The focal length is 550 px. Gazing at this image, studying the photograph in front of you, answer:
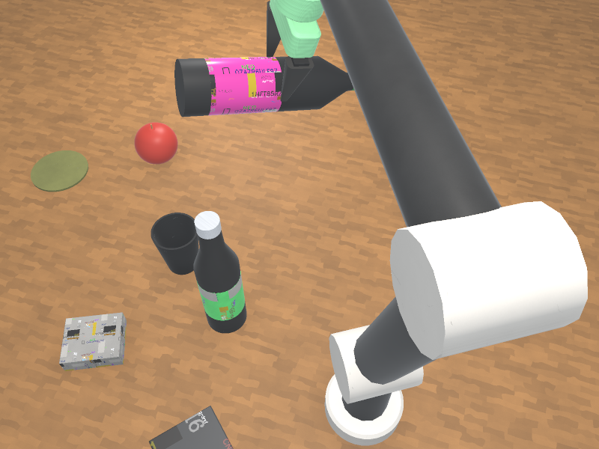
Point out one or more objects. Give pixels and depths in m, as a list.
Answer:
- coaster [59,170]: 1.015 m
- bottle [219,276]: 0.703 m
- cup [176,236]: 0.882 m
- box [93,341]: 0.779 m

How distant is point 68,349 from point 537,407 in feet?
2.138

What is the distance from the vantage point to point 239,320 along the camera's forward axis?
805 millimetres

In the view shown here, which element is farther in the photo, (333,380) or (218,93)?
(218,93)

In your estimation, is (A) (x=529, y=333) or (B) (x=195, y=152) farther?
(B) (x=195, y=152)

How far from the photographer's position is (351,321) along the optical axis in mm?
829

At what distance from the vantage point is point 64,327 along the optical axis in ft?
2.603

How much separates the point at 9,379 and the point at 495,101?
101.1cm

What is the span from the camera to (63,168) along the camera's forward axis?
3.341 feet

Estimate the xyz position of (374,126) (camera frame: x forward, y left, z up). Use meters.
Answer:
(0.419, -0.057, 0.074)

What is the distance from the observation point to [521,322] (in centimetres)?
30.2

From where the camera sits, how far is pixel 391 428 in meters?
0.700

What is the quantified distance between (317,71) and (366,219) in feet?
0.856

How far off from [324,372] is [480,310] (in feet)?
1.703

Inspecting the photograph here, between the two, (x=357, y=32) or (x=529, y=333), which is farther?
(x=357, y=32)

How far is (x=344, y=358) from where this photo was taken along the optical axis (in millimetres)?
589

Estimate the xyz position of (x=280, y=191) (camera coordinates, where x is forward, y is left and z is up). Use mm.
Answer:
(990, 34, 60)

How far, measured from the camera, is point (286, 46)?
77.6 centimetres
